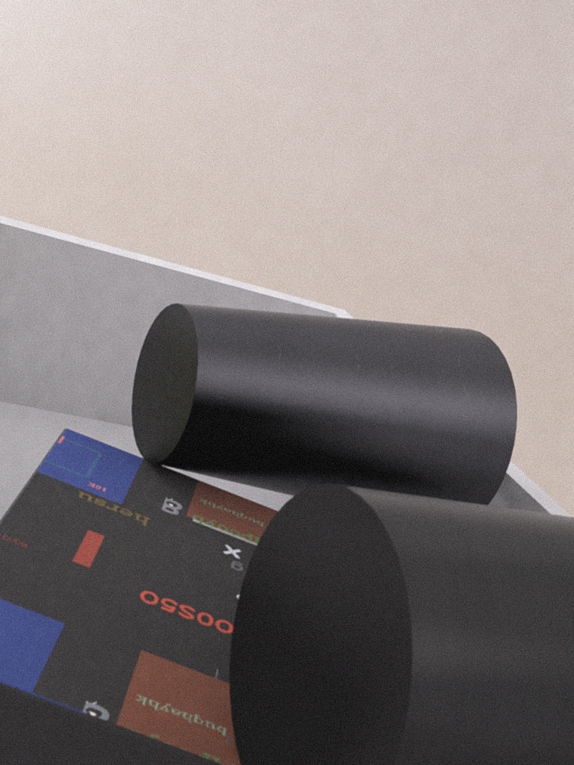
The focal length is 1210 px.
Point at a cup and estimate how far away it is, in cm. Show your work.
Position in the image: (324, 403)
Endpoints: (132, 390), (516, 424)
Size in pixels = sqrt((516 - 132)^2 + (424 - 390)^2) = 386 px
True size: about 12.1 cm
Depth = focal length * true size / size in pixels = 1210 * 12.1 / 386 = 37.9 cm
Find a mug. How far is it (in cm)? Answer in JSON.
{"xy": [405, 634], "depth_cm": 20.2}
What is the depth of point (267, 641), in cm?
24.2
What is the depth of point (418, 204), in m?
0.831
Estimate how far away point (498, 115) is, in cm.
80.9
